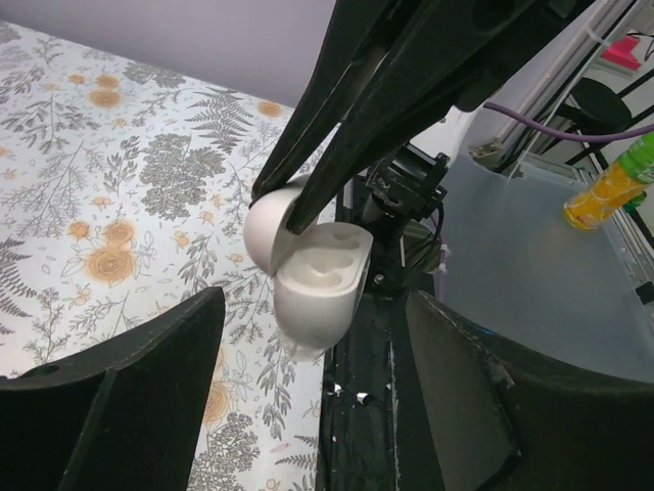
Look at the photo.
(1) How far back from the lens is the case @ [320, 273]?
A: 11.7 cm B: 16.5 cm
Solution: A: 11.7 cm
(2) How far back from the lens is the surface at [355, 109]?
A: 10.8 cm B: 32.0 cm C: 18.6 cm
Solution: A: 10.8 cm
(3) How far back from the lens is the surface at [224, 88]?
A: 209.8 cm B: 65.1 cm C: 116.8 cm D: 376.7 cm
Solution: B: 65.1 cm
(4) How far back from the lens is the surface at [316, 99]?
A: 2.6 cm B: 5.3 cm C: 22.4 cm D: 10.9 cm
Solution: D: 10.9 cm
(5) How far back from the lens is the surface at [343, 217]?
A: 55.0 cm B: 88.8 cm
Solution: A: 55.0 cm
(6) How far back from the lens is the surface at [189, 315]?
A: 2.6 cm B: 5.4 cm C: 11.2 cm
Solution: C: 11.2 cm
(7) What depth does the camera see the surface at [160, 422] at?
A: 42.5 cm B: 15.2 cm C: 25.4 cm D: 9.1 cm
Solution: D: 9.1 cm
